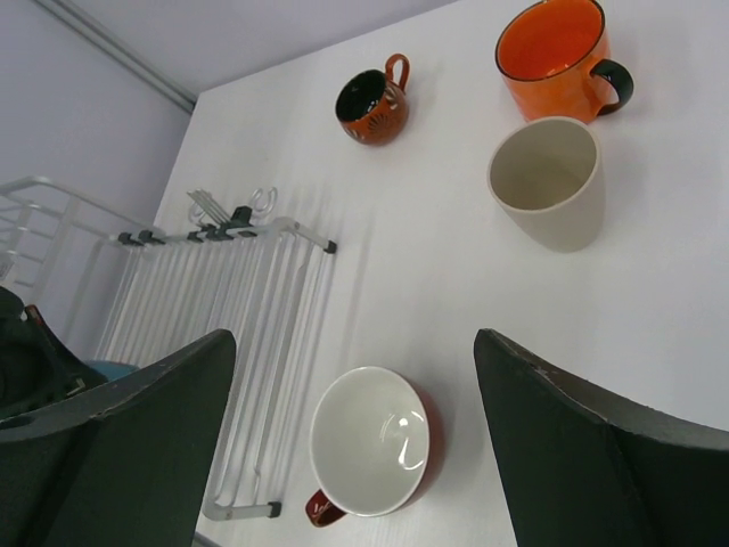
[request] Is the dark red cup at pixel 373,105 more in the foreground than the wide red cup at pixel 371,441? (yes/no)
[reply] No
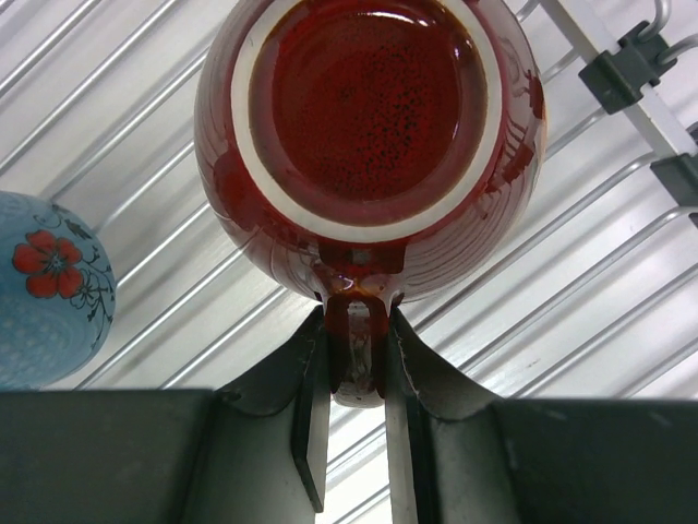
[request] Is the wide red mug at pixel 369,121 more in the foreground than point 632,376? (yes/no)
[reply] Yes
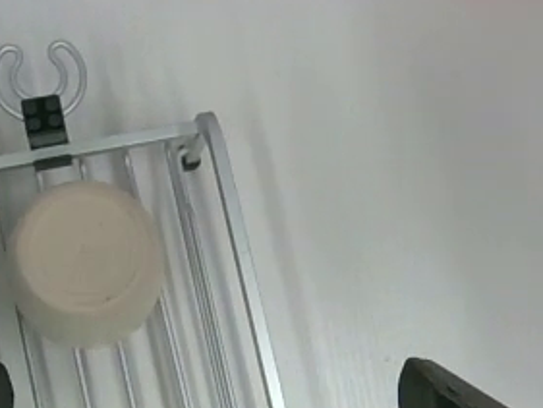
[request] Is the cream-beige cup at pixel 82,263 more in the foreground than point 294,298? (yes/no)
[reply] Yes
